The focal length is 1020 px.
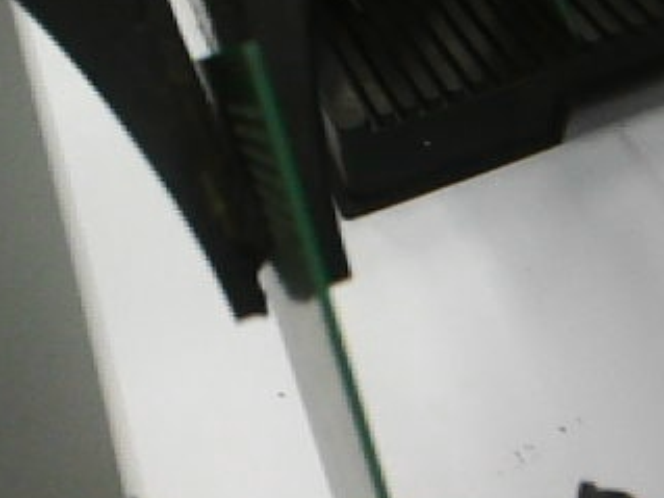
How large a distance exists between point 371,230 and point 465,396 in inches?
3.26

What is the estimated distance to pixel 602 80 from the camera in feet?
1.299

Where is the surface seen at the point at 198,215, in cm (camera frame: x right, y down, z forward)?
(-1.7, -0.4, 13.4)

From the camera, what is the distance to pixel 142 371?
1.209ft

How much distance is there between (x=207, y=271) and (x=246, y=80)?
0.276 meters

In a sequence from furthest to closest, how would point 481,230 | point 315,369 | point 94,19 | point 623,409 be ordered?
point 481,230 → point 623,409 → point 315,369 → point 94,19

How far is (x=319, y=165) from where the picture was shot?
0.441ft

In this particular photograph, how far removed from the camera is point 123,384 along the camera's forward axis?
36.6 centimetres

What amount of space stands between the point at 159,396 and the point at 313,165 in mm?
242

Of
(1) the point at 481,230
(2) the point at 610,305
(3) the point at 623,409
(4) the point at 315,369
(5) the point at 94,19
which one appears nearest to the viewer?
(5) the point at 94,19

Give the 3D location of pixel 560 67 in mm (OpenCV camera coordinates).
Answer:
(86, -68, 387)

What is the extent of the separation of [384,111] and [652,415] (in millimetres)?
145

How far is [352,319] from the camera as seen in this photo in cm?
36.9

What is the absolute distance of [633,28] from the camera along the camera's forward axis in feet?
1.291

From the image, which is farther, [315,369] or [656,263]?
[656,263]

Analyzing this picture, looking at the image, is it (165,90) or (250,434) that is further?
(250,434)

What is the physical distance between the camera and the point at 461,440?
331 millimetres

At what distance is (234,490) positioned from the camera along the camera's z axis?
332 mm

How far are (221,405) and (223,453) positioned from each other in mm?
19

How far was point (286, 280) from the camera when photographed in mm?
140

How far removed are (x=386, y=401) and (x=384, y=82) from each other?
4.97 inches

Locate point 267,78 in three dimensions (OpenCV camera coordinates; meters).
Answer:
(-0.008, -0.022, 0.131)
